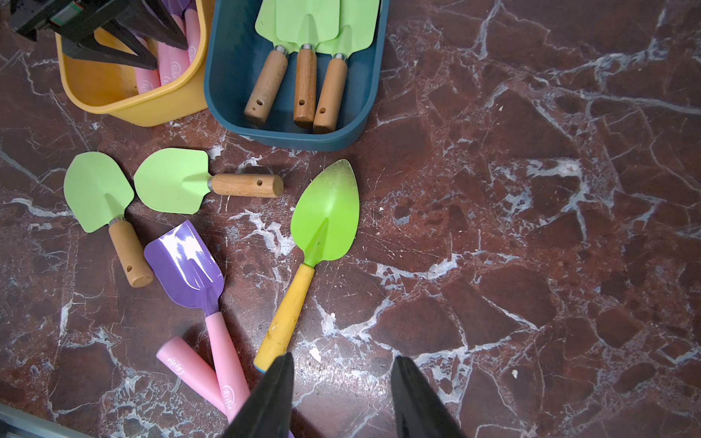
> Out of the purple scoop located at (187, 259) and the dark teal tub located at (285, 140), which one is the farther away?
The purple scoop is further.
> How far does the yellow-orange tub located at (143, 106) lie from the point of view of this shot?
Roughly 0.259 m.
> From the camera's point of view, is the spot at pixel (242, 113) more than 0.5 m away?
Nope.
